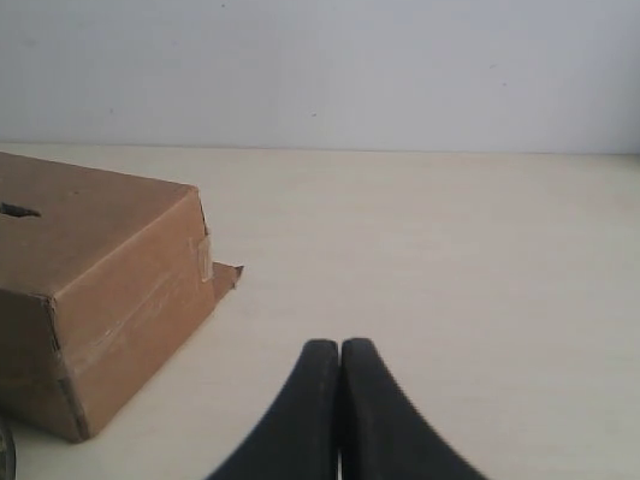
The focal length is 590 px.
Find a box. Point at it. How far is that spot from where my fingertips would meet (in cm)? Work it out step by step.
Where the fingertips would meet: pixel (341, 384), depth ≈ 12.0 cm
Box: pixel (84, 291), depth ≈ 31.2 cm
Ahead = object depth - fingertip depth = 31.2 - 12.0 = 19.2 cm
Right of the fingertips ≈ -13.2 cm
Down from the fingertips ≈ 0.5 cm
Distance = √(ahead² + right² + down²) = √(19.2² + (-13.2)² + 0.5²) = 23.3 cm
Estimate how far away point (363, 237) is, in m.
0.531
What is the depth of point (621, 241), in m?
0.520
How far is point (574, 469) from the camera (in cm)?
32.3
